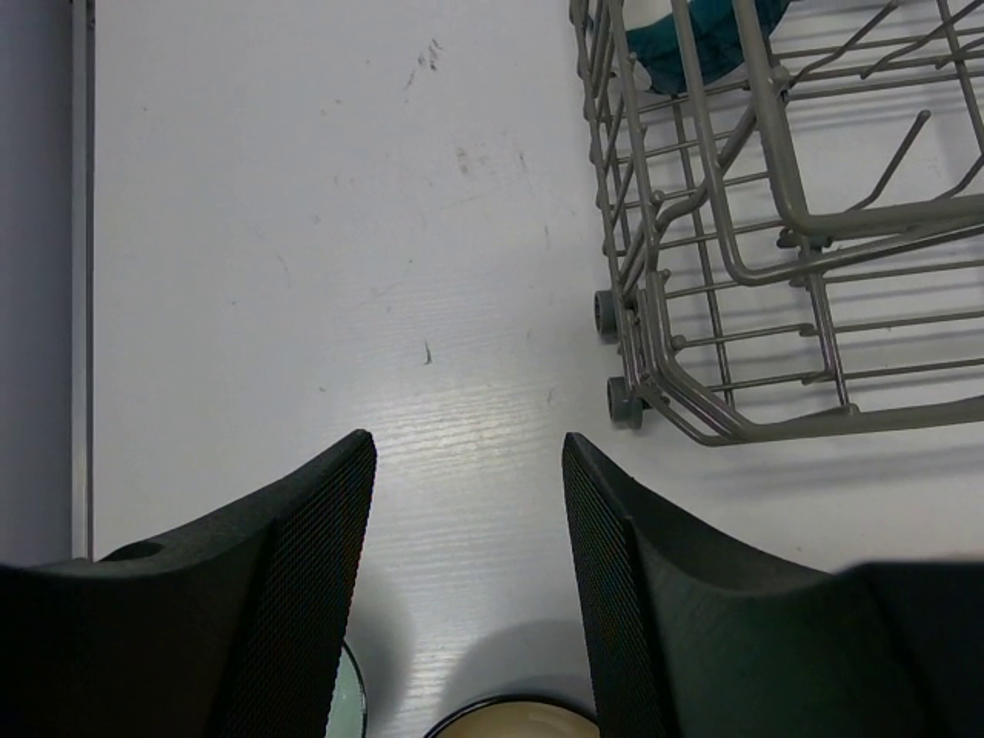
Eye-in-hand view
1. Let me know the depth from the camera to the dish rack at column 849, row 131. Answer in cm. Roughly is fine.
38 cm
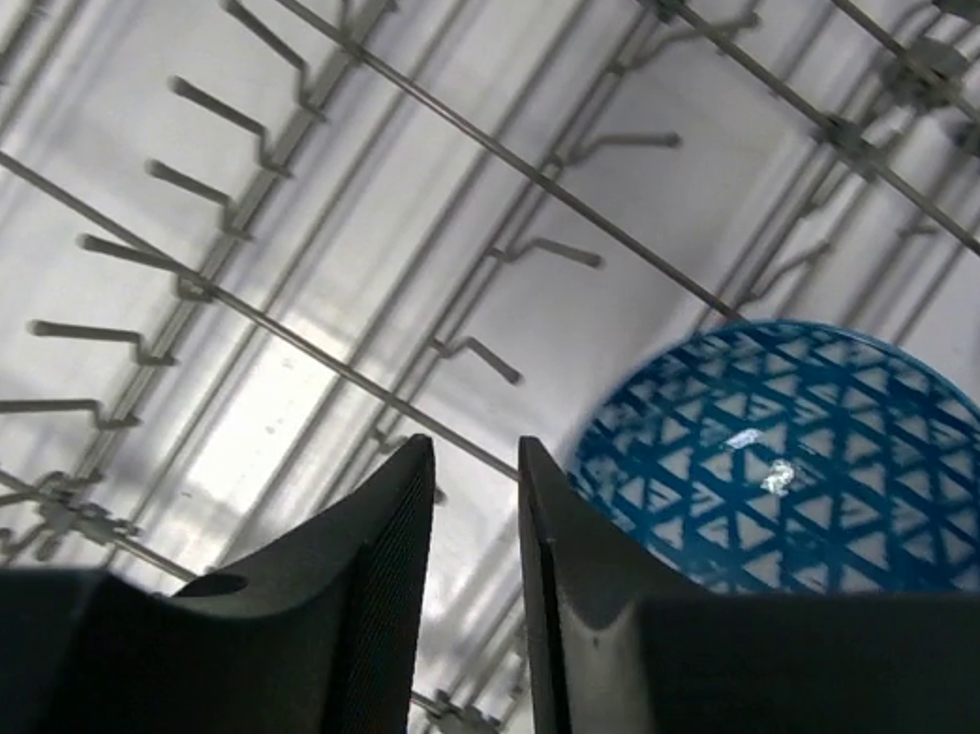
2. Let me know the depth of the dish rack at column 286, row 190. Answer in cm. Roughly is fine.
32 cm
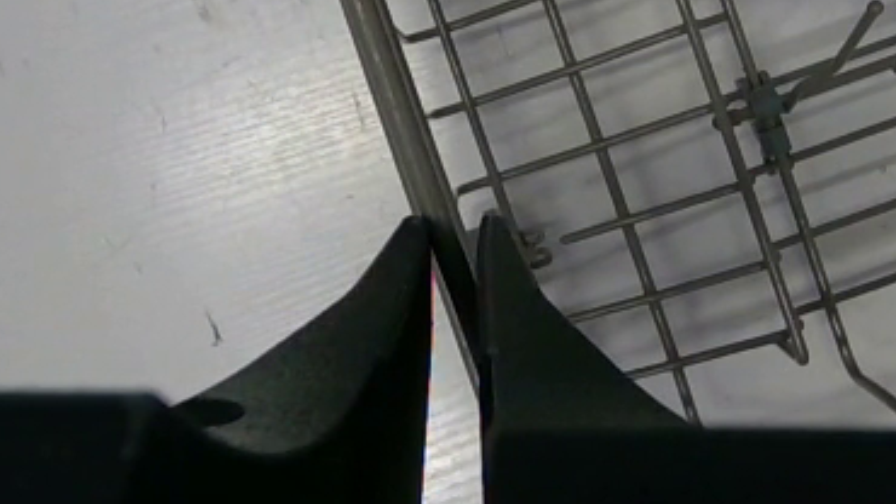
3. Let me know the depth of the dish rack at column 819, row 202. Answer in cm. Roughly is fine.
38 cm
